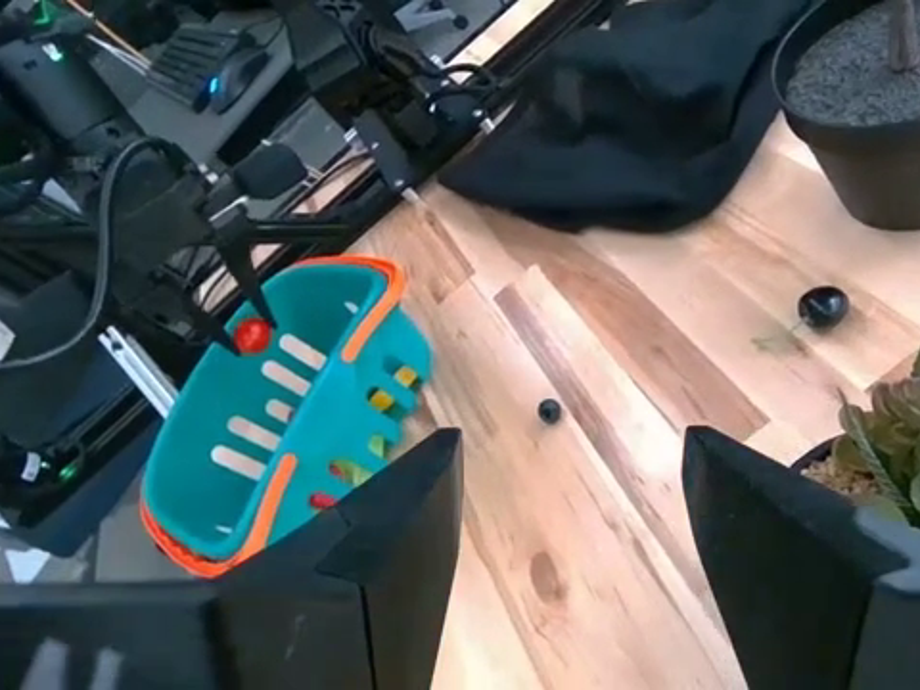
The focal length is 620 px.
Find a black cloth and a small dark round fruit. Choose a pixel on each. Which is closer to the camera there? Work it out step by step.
Black cloth: pixel (621, 144), depth ≈ 48.6 cm
Small dark round fruit: pixel (823, 305), depth ≈ 33.5 cm
Compare the depths: 33.5 < 48.6
Closer: small dark round fruit
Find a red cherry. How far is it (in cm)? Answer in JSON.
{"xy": [252, 334], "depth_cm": 48.3}
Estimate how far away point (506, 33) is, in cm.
71.9
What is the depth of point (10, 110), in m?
0.304
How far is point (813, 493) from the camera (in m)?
0.077
